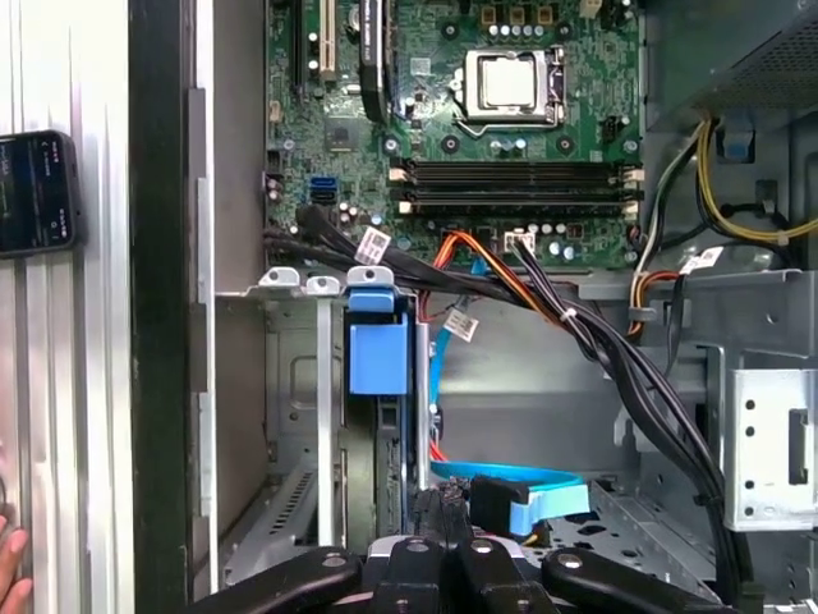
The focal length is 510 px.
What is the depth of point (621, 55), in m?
0.33
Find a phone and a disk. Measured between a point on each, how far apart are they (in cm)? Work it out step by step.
Phone: pixel (37, 192), depth ≈ 33.0 cm
Disk: pixel (380, 347), depth ≈ 19.0 cm
Offset in the image plane ≈ 25.2 cm
Depth offset = 33.0 - 19.0 = 14.0 cm
Total distance = √(offset in the image plane² + depth offset²) = √(25.2² + 14.0²) = 28.8 cm
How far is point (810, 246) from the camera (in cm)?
32.2
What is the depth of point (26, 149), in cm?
33.0
